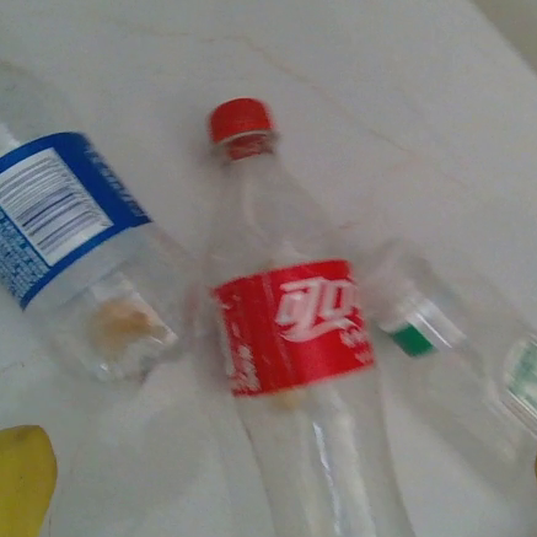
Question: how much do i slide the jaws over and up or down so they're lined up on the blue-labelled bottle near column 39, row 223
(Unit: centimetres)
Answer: 8.1 centimetres left and 1.9 centimetres up in the gripper's frame.

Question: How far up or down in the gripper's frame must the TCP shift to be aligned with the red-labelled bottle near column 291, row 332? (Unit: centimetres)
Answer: The TCP, moving up or down in the gripper's own frame to center on the red-labelled bottle near column 291, row 332, needs to go 2.7 centimetres down.

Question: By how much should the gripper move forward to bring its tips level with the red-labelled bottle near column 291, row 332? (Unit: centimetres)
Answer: Roughly 8.3 centimetres.

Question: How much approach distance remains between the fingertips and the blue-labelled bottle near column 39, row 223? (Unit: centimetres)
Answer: Roughly 7.6 centimetres.

